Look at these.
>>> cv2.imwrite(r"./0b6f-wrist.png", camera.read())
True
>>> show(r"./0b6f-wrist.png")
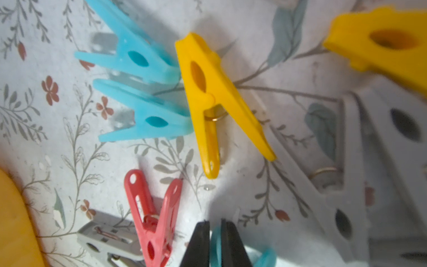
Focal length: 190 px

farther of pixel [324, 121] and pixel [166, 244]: pixel [166, 244]
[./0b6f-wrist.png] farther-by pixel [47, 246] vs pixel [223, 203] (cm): 7.6
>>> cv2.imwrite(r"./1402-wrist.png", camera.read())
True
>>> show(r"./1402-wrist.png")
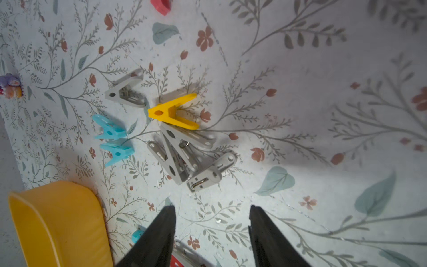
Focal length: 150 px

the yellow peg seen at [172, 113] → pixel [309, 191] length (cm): 13.1
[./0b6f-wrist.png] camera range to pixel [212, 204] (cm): 9.9
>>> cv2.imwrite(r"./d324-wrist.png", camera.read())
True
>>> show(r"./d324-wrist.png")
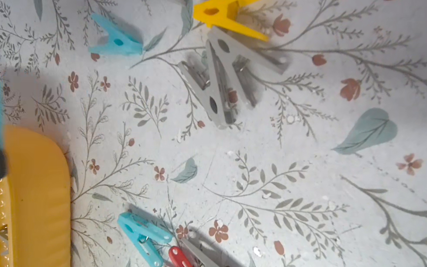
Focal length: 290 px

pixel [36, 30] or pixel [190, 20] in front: pixel [190, 20]
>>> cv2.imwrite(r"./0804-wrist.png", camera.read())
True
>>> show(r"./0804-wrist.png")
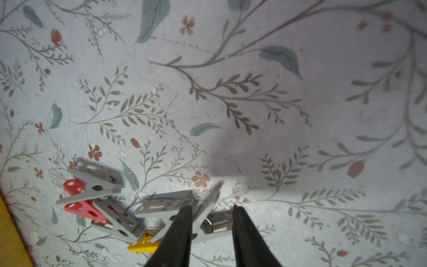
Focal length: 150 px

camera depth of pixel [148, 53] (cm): 10.7
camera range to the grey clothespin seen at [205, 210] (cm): 11.4
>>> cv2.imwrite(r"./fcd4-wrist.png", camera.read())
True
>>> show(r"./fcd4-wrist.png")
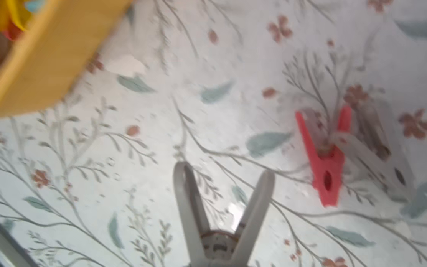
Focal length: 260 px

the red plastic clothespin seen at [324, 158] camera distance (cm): 15.1
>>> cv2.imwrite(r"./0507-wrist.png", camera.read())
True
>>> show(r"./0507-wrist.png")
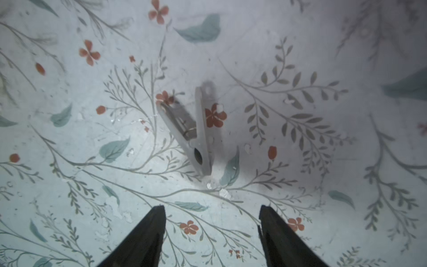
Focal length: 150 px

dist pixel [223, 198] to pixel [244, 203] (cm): 1.7
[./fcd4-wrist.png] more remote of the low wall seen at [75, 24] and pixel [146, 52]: pixel [146, 52]
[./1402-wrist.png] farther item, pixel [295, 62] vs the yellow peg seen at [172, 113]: yellow peg seen at [172, 113]
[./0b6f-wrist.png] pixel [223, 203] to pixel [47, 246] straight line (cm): 18.3
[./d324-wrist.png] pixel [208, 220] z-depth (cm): 22.4
